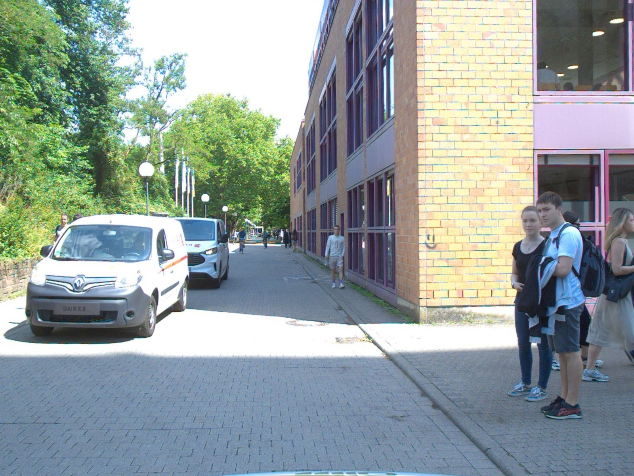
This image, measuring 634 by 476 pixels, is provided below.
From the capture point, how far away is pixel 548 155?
10912 millimetres

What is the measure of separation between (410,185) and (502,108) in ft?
6.51

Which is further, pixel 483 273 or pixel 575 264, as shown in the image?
pixel 483 273

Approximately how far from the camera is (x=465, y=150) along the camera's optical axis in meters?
10.8

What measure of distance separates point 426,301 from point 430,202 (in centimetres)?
158

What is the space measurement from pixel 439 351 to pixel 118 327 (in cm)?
441

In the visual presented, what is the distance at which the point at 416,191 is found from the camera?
11008 millimetres

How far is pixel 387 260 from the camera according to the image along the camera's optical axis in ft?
49.5

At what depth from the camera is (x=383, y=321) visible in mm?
11508

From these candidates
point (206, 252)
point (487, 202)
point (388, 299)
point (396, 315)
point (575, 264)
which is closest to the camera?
point (575, 264)

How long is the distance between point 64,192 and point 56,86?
11327 millimetres

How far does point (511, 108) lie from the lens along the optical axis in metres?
10.9

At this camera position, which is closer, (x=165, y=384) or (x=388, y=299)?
(x=165, y=384)

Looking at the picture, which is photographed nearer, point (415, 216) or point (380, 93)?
point (415, 216)

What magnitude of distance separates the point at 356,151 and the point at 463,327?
9.07 metres

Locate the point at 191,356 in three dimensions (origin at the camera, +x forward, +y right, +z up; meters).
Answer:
(8.34, -1.63, -1.47)

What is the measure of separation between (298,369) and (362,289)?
10066 millimetres

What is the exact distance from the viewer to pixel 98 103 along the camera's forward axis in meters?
33.6

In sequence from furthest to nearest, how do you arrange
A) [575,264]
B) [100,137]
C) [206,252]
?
[100,137] → [206,252] → [575,264]

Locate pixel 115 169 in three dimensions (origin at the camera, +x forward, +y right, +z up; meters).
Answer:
(40.60, -12.80, 4.12)

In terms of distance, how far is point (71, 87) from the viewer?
33206 millimetres

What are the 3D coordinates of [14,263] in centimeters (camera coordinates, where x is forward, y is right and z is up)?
(1463, -694, -57)

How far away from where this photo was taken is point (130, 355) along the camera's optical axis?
826cm
